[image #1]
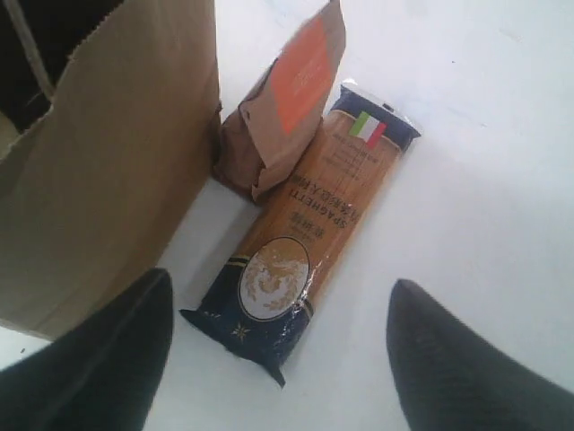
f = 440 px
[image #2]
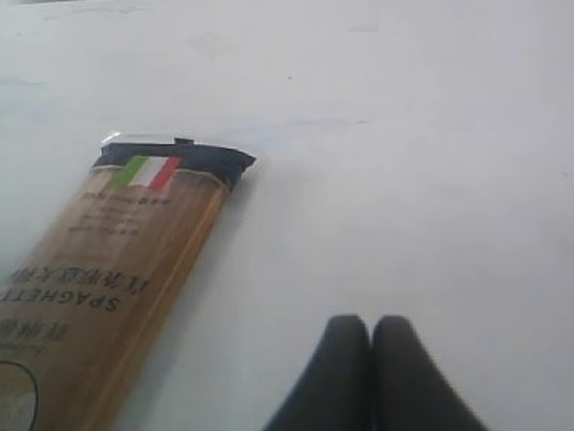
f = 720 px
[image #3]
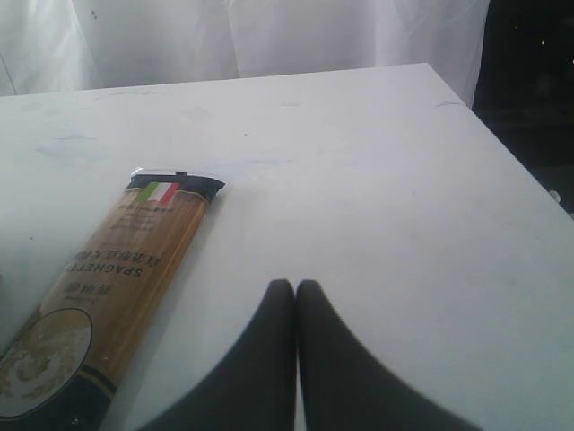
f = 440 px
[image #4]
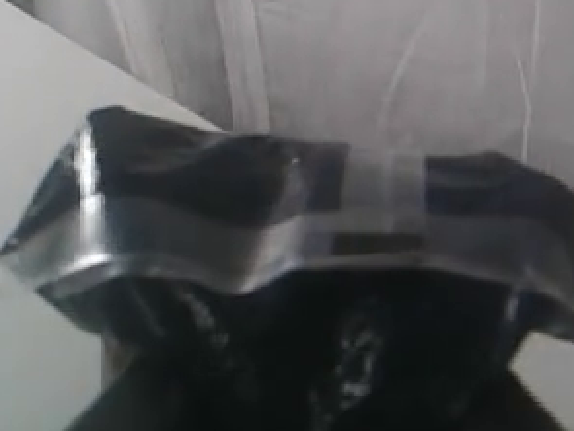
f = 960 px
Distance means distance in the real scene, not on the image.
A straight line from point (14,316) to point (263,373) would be 28 inches long.
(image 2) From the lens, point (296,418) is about 3 inches away.
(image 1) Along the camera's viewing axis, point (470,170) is 19 inches out.
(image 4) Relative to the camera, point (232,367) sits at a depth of 4 inches.
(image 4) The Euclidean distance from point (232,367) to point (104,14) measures 47 inches.
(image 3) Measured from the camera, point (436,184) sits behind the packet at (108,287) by 5 inches.
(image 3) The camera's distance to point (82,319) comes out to 12 inches.
